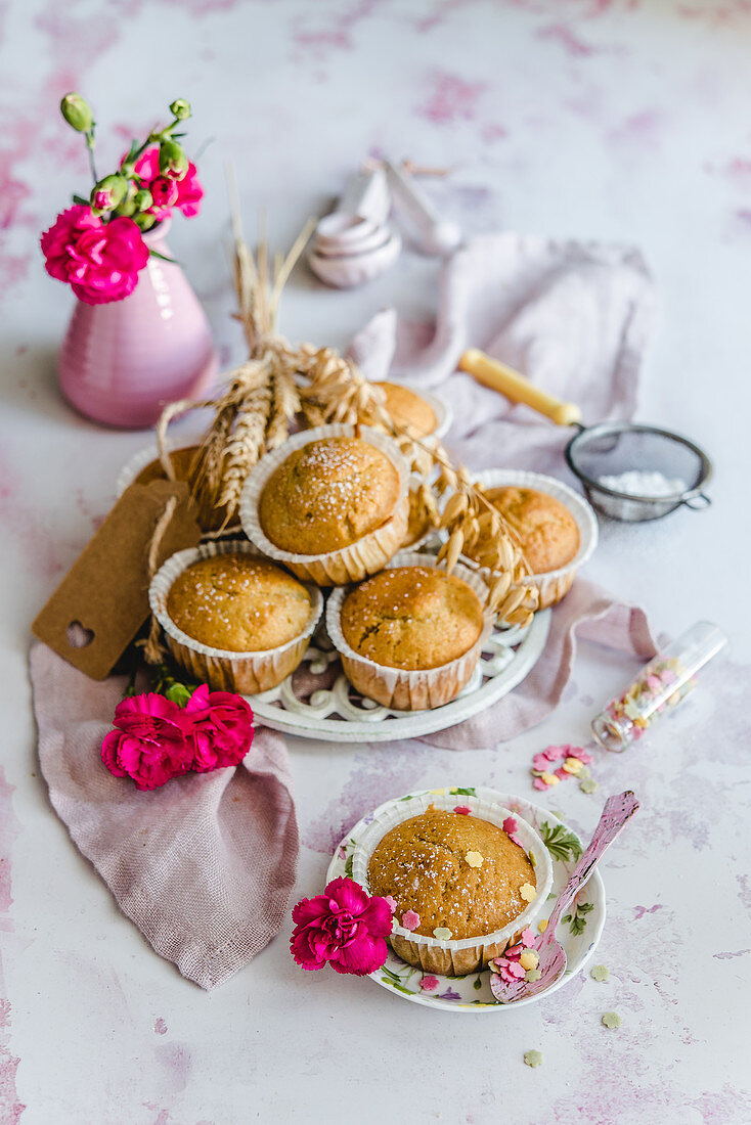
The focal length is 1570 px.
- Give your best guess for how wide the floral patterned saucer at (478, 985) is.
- roughly 9.9 centimeters
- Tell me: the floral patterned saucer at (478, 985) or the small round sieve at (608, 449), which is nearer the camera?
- the floral patterned saucer
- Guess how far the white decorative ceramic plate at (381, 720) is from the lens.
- roughly 71.2 centimeters
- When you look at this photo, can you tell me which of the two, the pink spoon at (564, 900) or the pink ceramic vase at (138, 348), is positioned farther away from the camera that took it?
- the pink ceramic vase
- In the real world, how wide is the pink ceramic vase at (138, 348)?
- roughly 9.2 centimeters
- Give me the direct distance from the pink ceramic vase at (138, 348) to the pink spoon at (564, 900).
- roughly 38.9 centimeters
